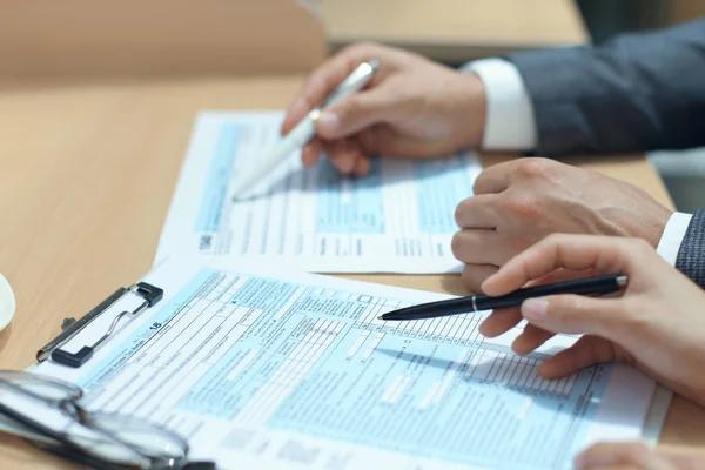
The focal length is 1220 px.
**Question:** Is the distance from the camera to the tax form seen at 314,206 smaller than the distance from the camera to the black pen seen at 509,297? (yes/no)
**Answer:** no

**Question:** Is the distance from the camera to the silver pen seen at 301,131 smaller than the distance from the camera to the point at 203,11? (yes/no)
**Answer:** yes

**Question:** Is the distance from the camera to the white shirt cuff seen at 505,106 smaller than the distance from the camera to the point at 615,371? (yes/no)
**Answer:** no

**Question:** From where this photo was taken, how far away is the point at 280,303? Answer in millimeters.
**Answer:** roughly 738 millimeters

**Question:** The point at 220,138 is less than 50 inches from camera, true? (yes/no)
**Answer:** yes

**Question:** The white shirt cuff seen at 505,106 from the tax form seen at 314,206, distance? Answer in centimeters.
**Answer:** roughly 17.3 centimeters

